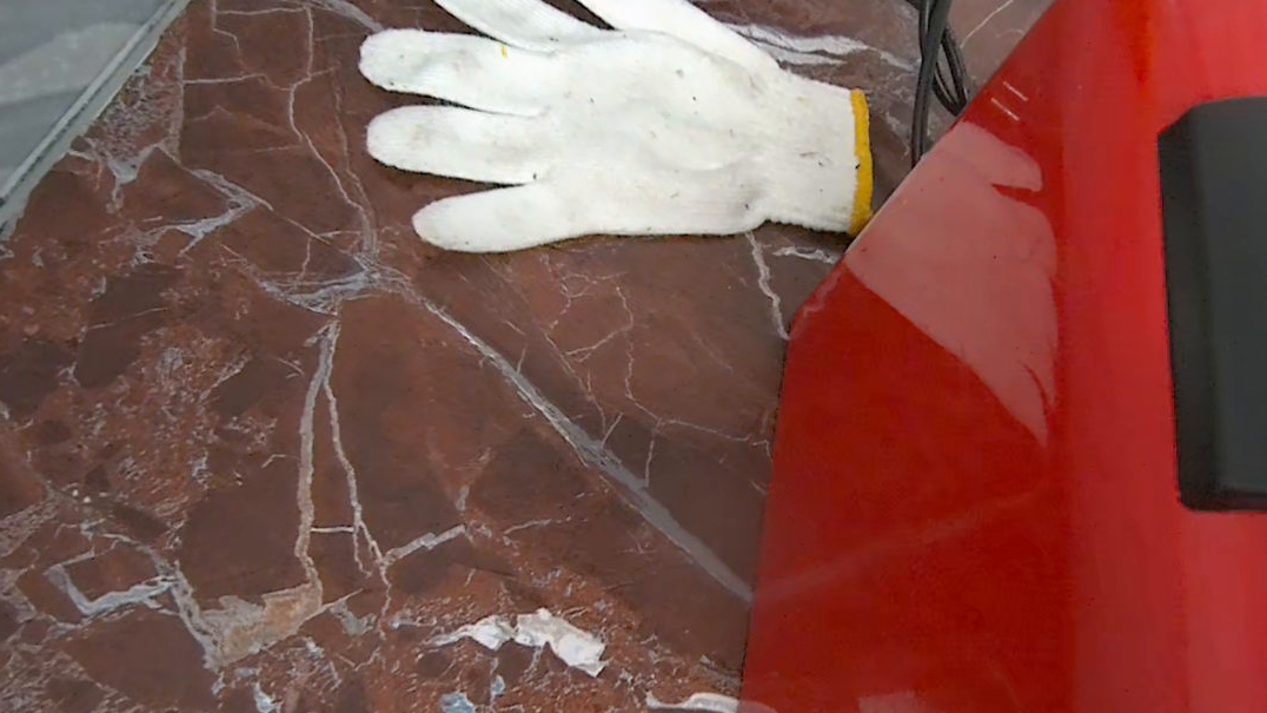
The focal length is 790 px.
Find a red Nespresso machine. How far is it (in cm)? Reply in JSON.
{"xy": [1153, 573], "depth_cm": 12.5}
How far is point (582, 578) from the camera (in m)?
0.28
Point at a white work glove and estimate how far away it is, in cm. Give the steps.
Location: (643, 126)
Endpoints: (452, 103), (864, 103)
Apparent size = 864 - 452 = 412 px
Real size ≈ 18.1 cm
Depth = focal length * real size / apparent size = 790 * 18.1 / 412 = 34.7 cm
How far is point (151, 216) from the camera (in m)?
0.28
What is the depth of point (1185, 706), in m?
0.12
